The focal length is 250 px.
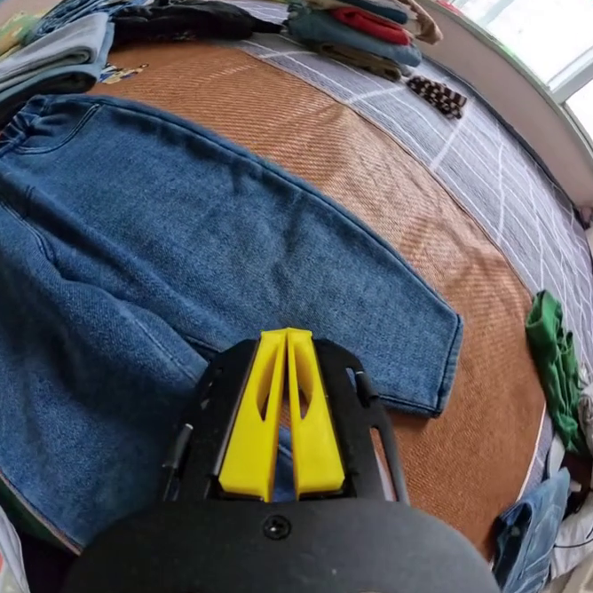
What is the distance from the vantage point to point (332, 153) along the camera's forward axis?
18.04 inches

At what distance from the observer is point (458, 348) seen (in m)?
0.365

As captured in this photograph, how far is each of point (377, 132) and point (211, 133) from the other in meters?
0.425

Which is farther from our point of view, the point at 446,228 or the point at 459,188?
the point at 459,188

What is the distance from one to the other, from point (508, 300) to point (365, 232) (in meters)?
0.464

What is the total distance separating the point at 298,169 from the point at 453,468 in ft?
1.898

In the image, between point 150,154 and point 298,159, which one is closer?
point 150,154

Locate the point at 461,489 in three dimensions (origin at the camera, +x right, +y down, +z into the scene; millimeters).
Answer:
(298, 323, 293)

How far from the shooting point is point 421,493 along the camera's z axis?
0.911 ft

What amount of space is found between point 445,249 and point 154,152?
55.8 cm

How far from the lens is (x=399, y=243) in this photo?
428 millimetres

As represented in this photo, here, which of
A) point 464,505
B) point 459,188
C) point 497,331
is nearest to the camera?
point 464,505

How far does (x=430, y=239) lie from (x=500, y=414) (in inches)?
15.39

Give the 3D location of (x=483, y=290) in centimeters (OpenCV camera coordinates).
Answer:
(42.4, -2.9, 48.1)

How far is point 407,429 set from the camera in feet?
1.017

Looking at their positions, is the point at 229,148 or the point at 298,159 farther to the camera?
the point at 298,159

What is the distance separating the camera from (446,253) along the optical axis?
1.554ft

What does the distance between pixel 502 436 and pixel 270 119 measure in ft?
2.622

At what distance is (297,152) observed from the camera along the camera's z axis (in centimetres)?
43.0

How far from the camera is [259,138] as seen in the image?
414 mm

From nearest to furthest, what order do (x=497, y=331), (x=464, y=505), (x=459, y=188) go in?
(x=464, y=505), (x=497, y=331), (x=459, y=188)

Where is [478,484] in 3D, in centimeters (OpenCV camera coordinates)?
(35.0, 33.3, 30.4)

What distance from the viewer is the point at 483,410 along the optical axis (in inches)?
14.36
